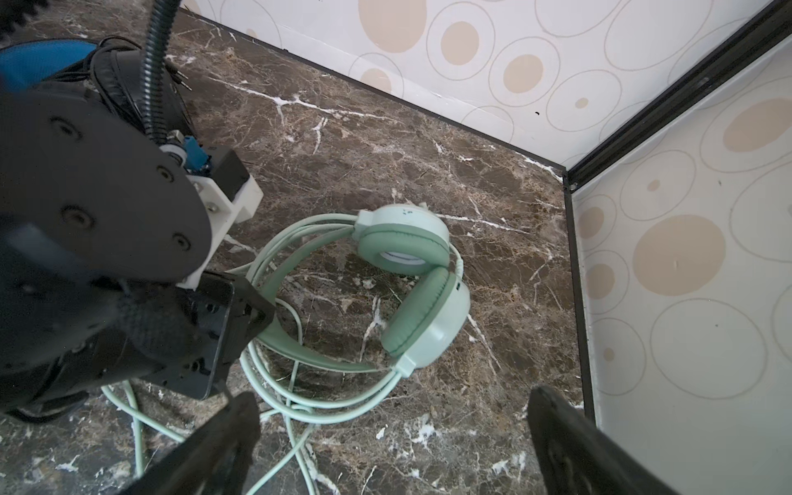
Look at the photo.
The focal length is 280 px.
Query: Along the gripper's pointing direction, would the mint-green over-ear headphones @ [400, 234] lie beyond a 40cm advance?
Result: Nope.
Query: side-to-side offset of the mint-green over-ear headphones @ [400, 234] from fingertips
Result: 0.7cm to the right.
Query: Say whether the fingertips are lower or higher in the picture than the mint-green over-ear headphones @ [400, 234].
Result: Lower.
